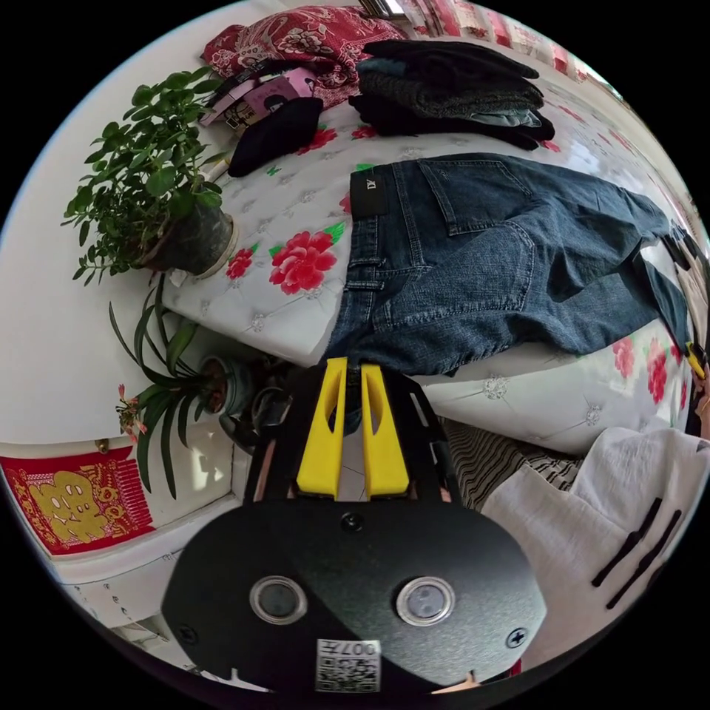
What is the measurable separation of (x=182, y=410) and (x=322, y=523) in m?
0.93

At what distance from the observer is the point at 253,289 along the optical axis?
1.184 feet

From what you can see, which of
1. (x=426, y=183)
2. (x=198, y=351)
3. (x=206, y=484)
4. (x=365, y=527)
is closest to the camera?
(x=365, y=527)

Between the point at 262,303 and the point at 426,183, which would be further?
the point at 262,303

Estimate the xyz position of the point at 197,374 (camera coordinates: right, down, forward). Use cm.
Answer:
(-66.3, 5.5, 71.5)

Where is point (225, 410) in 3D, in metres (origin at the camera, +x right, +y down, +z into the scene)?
(-0.549, 0.203, 0.756)

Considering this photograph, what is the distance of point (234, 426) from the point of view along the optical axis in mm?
724

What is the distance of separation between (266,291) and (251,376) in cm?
64.1

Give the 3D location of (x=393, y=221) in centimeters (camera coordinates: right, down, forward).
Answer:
(5.8, -21.9, 27.9)

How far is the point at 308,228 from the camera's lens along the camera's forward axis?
1.119 ft

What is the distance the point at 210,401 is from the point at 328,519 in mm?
930

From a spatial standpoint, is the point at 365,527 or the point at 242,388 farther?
the point at 242,388

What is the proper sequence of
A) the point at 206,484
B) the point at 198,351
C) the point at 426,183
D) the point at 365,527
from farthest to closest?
the point at 206,484 → the point at 198,351 → the point at 426,183 → the point at 365,527

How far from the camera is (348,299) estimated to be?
298 millimetres

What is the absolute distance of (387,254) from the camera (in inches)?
11.18

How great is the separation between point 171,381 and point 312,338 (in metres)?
0.66

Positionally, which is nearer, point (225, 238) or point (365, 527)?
point (365, 527)

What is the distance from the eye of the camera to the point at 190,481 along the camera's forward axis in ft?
3.57

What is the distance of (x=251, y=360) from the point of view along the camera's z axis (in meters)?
0.97

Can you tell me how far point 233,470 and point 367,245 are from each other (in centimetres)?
203.0

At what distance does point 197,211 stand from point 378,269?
35.6 centimetres

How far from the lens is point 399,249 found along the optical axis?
0.905ft

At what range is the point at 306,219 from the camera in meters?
0.34
